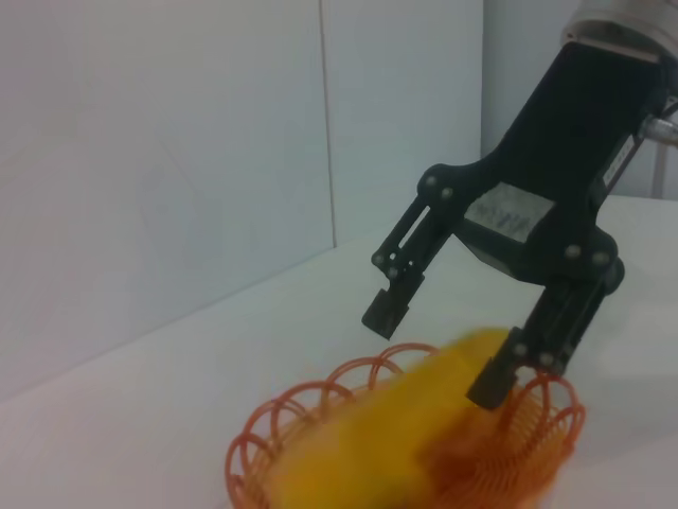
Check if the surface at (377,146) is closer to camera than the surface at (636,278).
no
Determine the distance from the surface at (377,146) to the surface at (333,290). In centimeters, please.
Best guess: 23.1 centimetres.
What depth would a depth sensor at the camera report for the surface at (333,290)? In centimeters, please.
59.3 centimetres or so.
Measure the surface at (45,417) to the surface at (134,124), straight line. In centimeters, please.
approx 21.5 centimetres
